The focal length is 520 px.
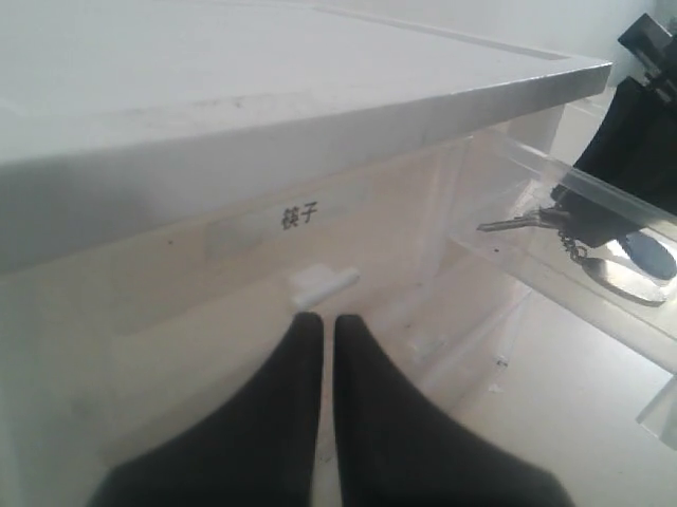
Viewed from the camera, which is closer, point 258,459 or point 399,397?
point 258,459

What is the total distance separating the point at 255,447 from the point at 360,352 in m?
0.04

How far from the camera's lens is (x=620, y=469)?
0.34m

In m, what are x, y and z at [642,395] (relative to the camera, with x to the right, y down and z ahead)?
(0.235, 0.128, 0.405)

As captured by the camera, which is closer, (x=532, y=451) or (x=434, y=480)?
(x=434, y=480)

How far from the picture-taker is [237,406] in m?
0.07

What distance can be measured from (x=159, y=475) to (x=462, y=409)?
34.4cm

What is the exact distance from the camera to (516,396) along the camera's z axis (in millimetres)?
390

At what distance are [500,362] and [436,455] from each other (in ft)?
1.23

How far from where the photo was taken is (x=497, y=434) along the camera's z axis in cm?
35.5

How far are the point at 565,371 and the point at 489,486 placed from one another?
414 mm

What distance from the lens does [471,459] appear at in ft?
0.20

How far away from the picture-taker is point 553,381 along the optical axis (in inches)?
16.08

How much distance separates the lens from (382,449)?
0.209 feet

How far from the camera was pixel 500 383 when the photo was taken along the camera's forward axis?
400mm

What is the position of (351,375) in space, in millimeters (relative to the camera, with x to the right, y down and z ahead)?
(3, 24, 87)

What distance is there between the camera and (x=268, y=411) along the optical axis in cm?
7.4

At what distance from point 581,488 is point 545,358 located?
12.3 centimetres

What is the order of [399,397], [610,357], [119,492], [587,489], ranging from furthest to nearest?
[610,357], [587,489], [399,397], [119,492]

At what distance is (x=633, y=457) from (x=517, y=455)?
8.0 centimetres

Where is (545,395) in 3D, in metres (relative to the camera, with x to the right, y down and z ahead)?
(0.157, 0.124, 0.394)

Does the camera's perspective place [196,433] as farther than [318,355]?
No

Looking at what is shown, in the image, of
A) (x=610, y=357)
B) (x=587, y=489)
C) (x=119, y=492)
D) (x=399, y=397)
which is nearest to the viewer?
(x=119, y=492)
